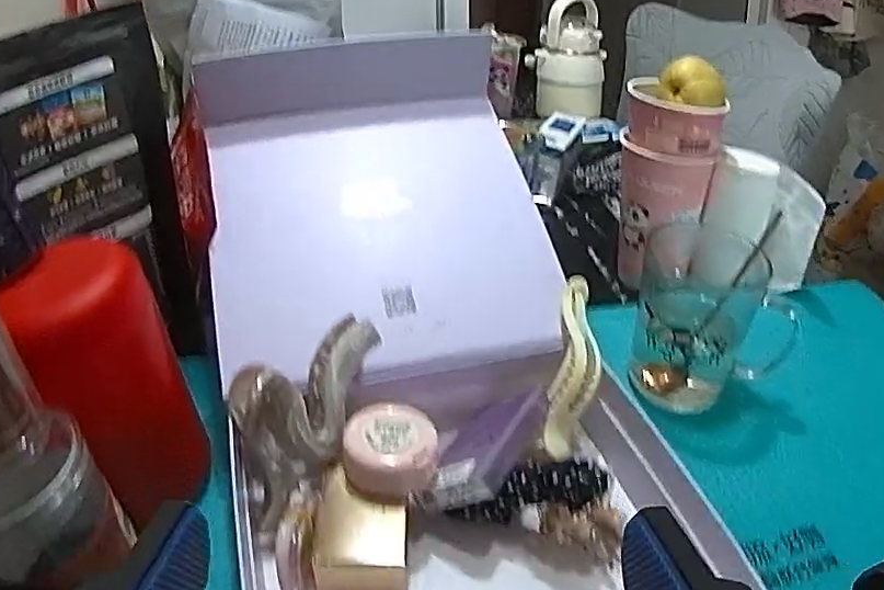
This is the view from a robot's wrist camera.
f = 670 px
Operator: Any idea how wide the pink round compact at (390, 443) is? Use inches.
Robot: 1.8 inches
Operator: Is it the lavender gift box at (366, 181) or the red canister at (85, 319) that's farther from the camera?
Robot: The lavender gift box
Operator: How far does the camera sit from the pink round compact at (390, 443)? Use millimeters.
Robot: 334 millimeters
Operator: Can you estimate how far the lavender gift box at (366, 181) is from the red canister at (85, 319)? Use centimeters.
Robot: 22.4 centimeters
